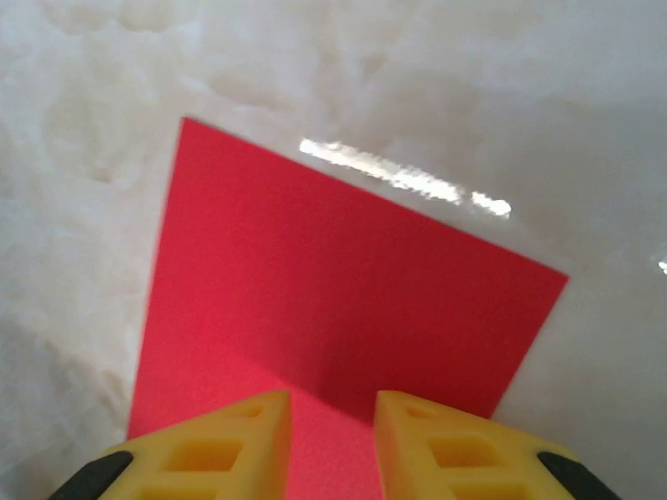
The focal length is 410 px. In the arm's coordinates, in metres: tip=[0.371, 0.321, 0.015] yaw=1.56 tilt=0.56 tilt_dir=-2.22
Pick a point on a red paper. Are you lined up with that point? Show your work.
Red paper: pixel (297, 281)
Where the gripper would land: (343, 402)
Error right in the picture ~ -0.012 m
Error up in the picture ~ 0.028 m
Picture right, in the arm's axes = (cos(yaw), sin(yaw)) = (cos(1.56), sin(1.56)) = (0.011, 1.000)
Picture up, in the arm's axes = (-sin(yaw), cos(yaw)) = (-1.000, 0.011)
Move = error right * picture right + error up * picture up = -0.012 * (0.011, 1.000) + 0.028 * (-1.000, 0.011) = (-0.028, -0.012) m
Target = tip + move = (0.371, 0.321) + (-0.028, -0.012) = (0.343, 0.309) m
Length of the move = sqrt((-0.028)**2 + (-0.012)**2) = 0.030 m
Lined up (within 0.02 m)? 0.030 >= 0.02, so no
